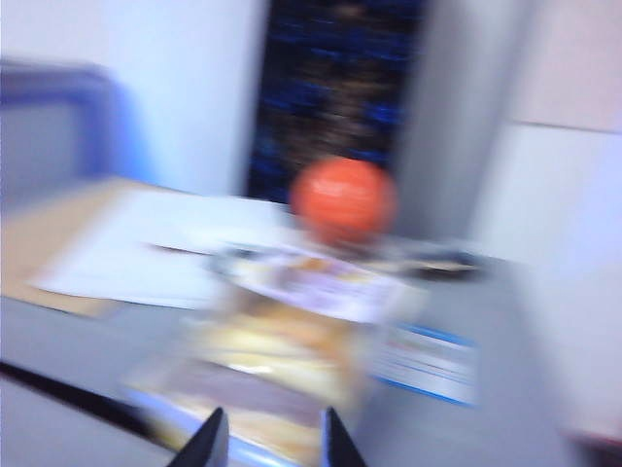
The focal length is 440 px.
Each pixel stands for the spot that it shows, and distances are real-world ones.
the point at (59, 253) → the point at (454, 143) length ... 0.584 m
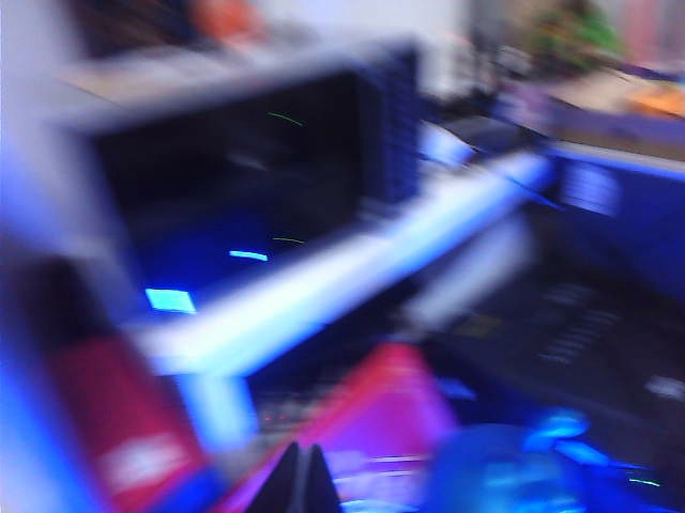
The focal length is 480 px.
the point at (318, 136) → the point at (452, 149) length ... 0.336 m
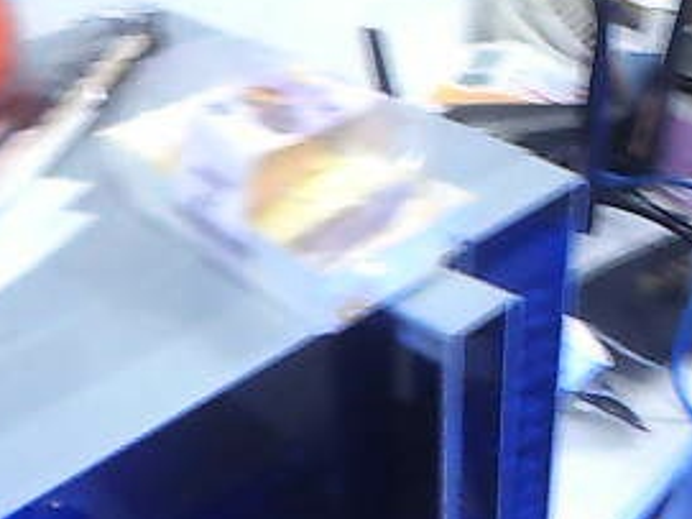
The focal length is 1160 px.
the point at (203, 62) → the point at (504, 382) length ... 0.265 m
